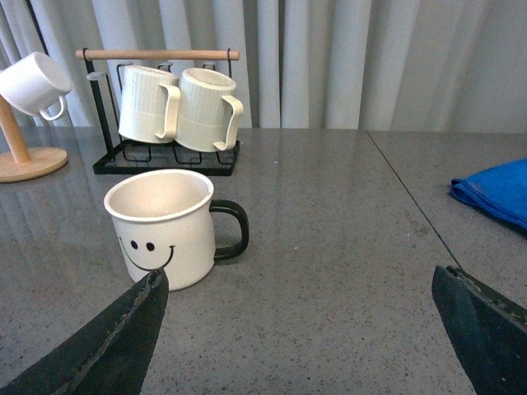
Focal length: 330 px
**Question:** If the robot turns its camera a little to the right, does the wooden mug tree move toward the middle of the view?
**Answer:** no

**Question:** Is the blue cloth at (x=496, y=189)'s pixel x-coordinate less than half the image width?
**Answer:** no

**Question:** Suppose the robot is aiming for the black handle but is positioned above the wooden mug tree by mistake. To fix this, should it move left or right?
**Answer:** right

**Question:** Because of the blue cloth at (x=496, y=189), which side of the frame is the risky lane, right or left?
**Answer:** right

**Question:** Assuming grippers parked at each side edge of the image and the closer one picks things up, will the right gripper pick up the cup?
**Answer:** no

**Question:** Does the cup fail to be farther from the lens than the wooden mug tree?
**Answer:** yes

